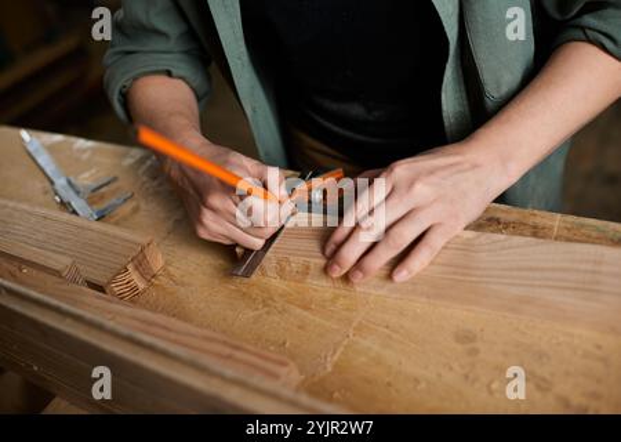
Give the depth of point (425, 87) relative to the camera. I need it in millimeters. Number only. 953
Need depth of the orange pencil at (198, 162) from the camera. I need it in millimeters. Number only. 685
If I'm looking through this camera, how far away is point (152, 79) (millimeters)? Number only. 990
